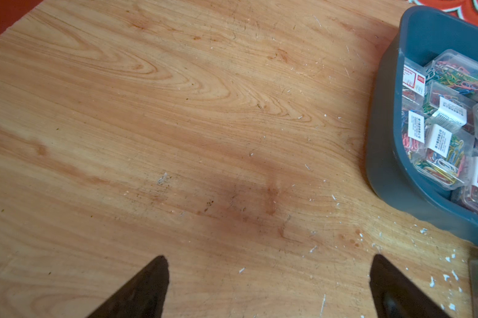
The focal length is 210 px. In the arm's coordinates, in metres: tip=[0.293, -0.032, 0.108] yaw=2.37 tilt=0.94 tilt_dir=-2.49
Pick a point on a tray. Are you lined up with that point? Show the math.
Tray: at (385, 131)
Going straight down, the gripper lands at: (248, 262)
Error right in the picture ≈ 0.112 m
Error up in the picture ≈ 0.098 m
Picture right, in the arm's axes = (cos(yaw), sin(yaw)) = (cos(2.37), sin(2.37)) = (-0.717, 0.697)
Picture up, in the arm's axes = (-sin(yaw), cos(yaw)) = (-0.697, -0.717)
Move = error right · picture right + error up · picture up = 0.112 · (-0.717, 0.697) + 0.098 · (-0.697, -0.717) = (-0.149, 0.008) m
New position = tip + move = (0.293, -0.032) + (-0.149, 0.008) = (0.144, -0.024) m
Distance to move = √((-0.149)² + 0.008²) = 0.149 m
Lined up (within 0.02 m)? 0.149 ≥ 0.02, so no
